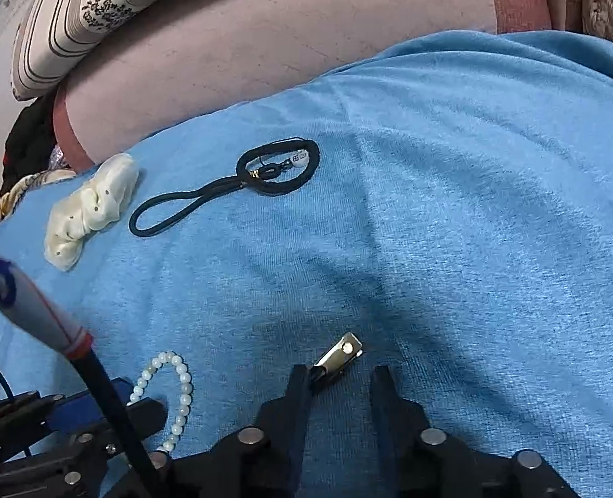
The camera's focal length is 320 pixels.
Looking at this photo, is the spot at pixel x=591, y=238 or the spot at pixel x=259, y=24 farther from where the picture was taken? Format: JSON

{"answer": "spot at pixel x=259, y=24"}

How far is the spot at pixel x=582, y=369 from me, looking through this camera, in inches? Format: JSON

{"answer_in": 2.9}

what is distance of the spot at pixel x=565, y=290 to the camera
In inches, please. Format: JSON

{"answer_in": 3.7}

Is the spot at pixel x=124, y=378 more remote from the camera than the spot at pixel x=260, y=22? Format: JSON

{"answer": false}

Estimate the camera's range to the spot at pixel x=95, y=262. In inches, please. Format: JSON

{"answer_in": 9.2}

